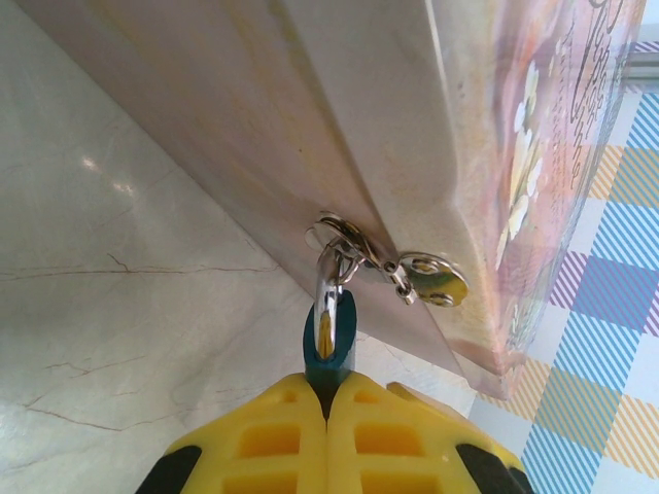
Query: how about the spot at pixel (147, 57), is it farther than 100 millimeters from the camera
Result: No.
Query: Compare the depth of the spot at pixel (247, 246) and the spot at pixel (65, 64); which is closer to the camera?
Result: The spot at pixel (65, 64).
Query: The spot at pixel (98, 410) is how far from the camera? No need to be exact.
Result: Around 114 millimeters.
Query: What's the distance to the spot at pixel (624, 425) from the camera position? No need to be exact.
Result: Around 538 millimeters.
